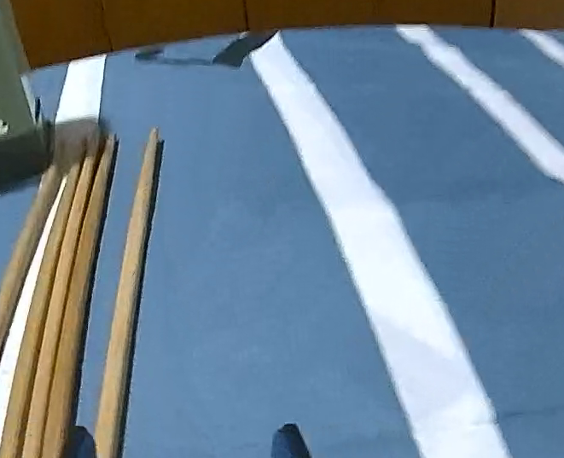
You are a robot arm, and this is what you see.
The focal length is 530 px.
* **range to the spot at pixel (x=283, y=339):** 6.9 in
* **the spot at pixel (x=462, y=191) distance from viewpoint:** 9.5 in
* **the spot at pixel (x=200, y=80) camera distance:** 13.2 in
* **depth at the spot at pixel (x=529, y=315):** 7.2 in
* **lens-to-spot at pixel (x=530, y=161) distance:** 10.5 in
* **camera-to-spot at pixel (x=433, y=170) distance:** 10.1 in
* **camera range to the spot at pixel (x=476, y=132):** 11.3 in
